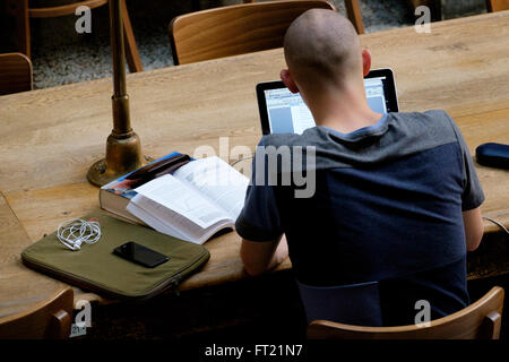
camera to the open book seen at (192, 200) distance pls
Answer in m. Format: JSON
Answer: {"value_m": 2.249}
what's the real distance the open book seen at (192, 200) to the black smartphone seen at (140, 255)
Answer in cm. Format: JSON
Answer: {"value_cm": 19.8}
